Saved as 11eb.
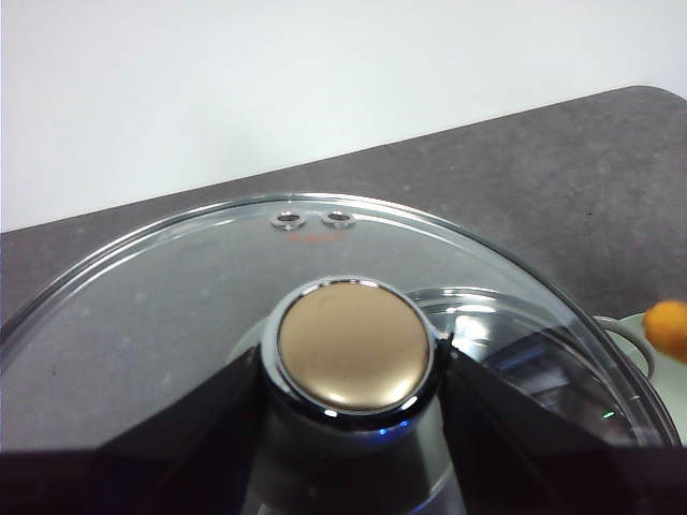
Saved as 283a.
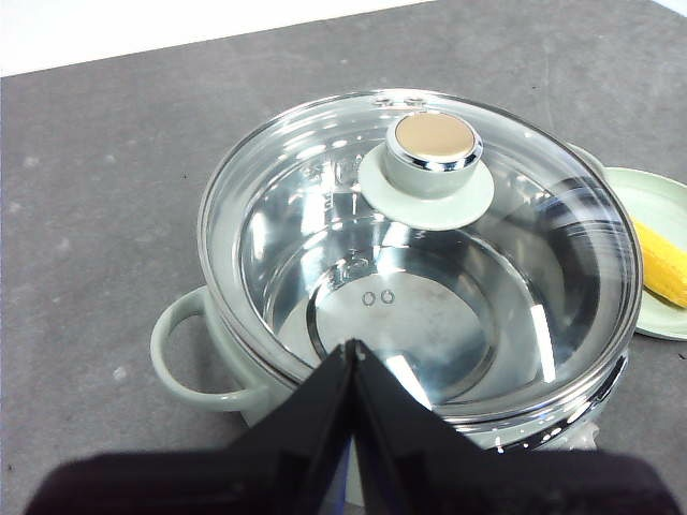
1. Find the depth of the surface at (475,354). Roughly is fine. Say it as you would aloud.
thirty-three centimetres
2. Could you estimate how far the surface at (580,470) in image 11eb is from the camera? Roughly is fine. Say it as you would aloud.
six centimetres
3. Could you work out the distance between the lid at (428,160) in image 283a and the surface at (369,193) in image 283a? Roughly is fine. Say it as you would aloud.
three centimetres
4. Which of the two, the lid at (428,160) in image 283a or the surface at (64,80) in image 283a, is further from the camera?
the surface at (64,80) in image 283a
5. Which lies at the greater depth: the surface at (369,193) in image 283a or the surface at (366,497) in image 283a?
the surface at (369,193) in image 283a
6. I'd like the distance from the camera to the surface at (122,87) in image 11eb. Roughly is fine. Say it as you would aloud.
sixty-five centimetres
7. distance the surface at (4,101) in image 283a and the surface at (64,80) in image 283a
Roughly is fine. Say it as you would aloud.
eight centimetres
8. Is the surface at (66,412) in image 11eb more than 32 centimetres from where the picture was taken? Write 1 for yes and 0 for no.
0
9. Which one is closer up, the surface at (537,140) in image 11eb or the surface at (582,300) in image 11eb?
the surface at (582,300) in image 11eb
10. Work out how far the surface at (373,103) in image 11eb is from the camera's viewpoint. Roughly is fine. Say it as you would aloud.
eighty-one centimetres
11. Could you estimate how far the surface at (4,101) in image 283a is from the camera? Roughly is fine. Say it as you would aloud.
sixty centimetres
